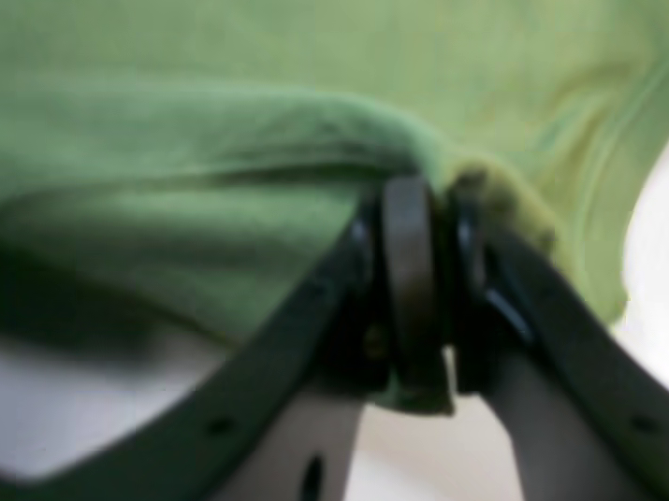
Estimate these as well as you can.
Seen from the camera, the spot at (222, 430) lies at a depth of 0.061m.
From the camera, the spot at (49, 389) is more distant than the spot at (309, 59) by 0.068m.
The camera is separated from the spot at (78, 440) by 0.261m.
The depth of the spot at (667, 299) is 0.216m.
